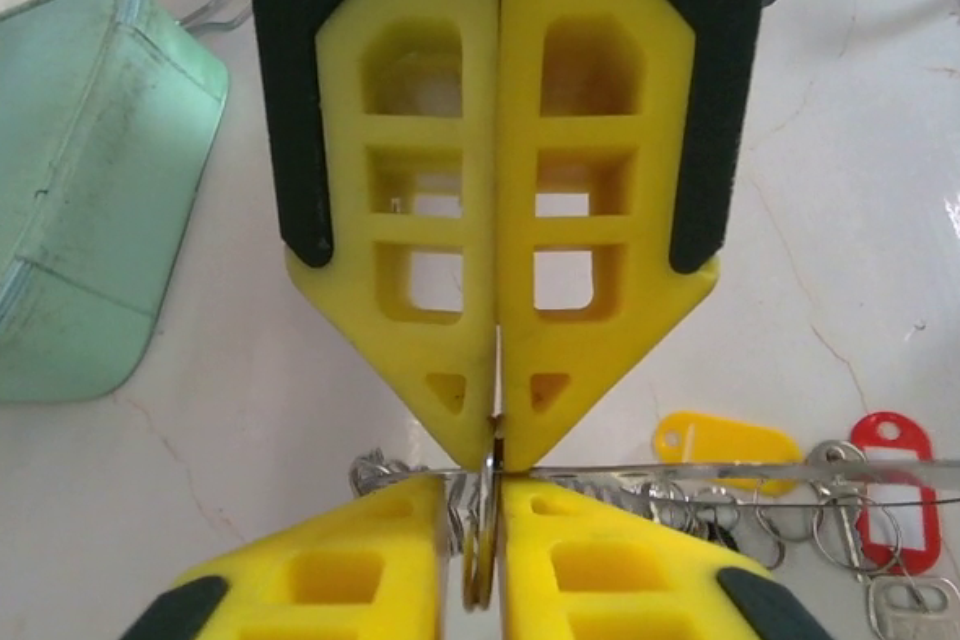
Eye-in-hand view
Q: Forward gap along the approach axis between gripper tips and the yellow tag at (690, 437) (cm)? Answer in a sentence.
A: To be level with the yellow tag at (690, 437), the gripper must still advance 11.3 cm.
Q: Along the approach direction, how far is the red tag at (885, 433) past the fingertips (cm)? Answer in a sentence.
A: Along the gripper's pointing direction, the red tag at (885, 433) lies ahead of the fingertips by 9.5 cm.
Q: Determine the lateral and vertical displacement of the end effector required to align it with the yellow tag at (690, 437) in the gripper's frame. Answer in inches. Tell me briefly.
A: Move the gripper 3.2 in right and 3.2 in down.
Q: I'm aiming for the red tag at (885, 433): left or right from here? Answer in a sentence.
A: Measured against the claw, the red tag at (885, 433) lies right.
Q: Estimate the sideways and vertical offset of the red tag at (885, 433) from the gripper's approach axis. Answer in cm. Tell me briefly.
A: It's 13.6 cm right and 6.6 cm down.
